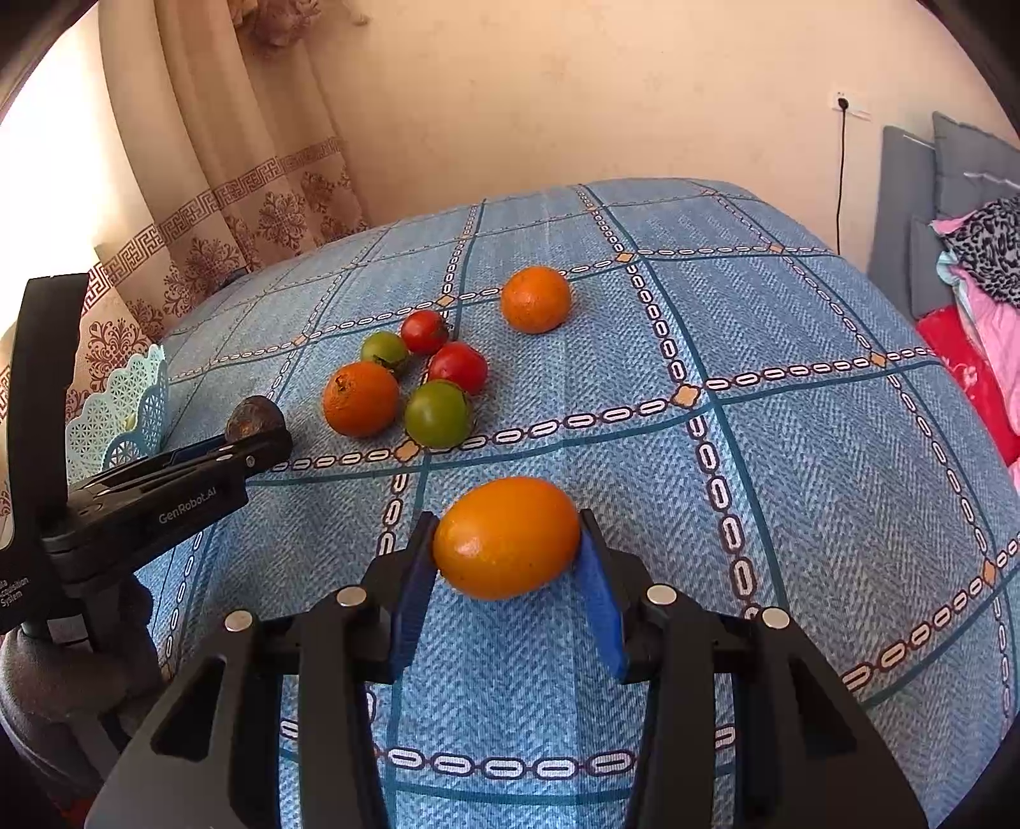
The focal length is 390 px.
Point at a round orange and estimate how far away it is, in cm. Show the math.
Pixel: (511, 534)
Edges: (485, 484), (527, 592)
Span in pixels = sqrt((527 - 485)^2 + (592 - 484)^2) = 116 px
Real span ≈ 3.2 cm
Depth = focal length * real span / span in pixels = 390 * 3.2 / 116 = 10.8 cm
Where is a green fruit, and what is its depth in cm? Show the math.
Pixel: (437, 412)
Edges: (438, 380), (438, 449)
Span in pixels = 449 - 380 = 69 px
Real span ≈ 2.8 cm
Depth = focal length * real span / span in pixels = 390 * 2.8 / 69 = 15.8 cm
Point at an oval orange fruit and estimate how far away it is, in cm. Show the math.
Pixel: (363, 393)
Edges: (360, 361), (360, 437)
Span in pixels = 437 - 361 = 76 px
Real span ≈ 3.6 cm
Depth = focal length * real span / span in pixels = 390 * 3.6 / 76 = 18.5 cm
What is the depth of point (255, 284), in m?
0.425
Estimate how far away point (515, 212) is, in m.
0.375
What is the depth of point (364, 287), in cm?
30.7
